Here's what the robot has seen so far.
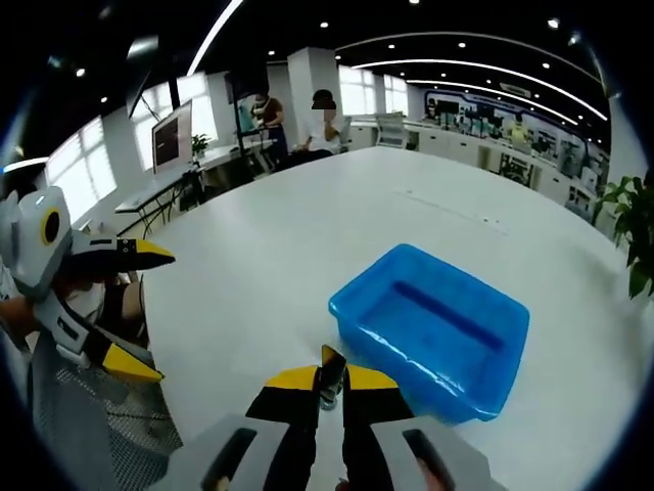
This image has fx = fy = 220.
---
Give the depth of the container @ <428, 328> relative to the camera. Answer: 0.7 ft
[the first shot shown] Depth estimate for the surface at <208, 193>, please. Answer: 6.2 ft
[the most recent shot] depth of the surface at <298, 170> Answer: 2.4 ft
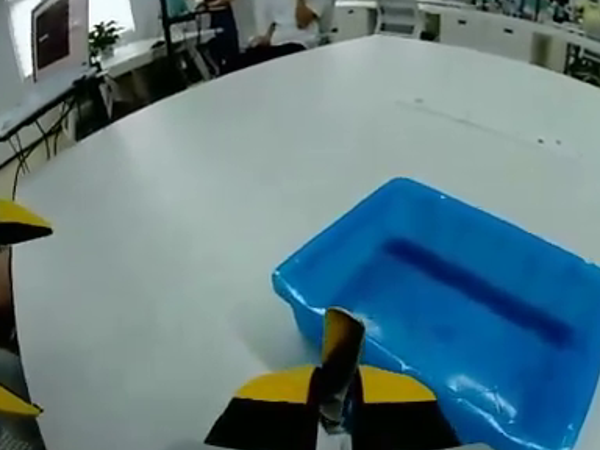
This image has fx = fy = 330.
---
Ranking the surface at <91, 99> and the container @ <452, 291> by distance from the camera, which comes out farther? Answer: the surface at <91, 99>
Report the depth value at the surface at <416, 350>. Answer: 0.6 ft
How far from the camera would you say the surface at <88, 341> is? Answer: 0.7 ft
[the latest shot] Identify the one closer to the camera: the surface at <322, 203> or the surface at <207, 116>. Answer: the surface at <322, 203>
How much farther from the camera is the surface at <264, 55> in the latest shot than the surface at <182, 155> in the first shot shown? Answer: 4.3 ft
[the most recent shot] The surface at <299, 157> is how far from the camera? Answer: 1.2 ft
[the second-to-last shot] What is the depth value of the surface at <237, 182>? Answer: 7.2 ft
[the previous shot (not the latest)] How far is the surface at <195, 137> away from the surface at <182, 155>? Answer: 7.6 ft
